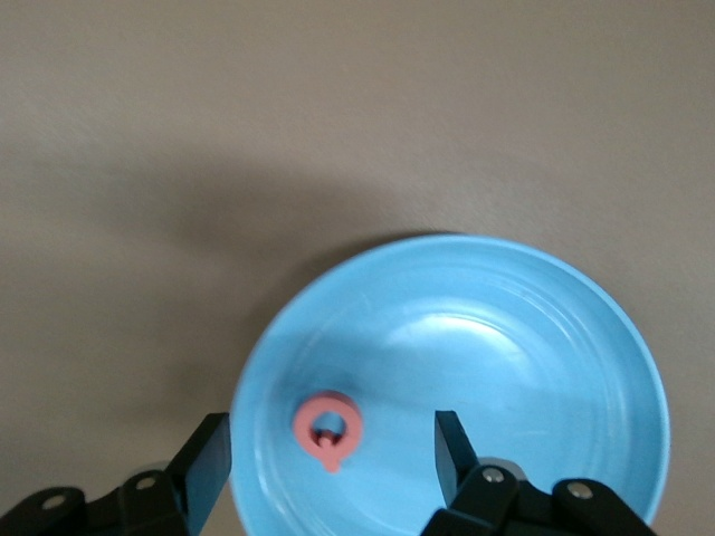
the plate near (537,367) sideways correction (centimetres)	right: 9.5
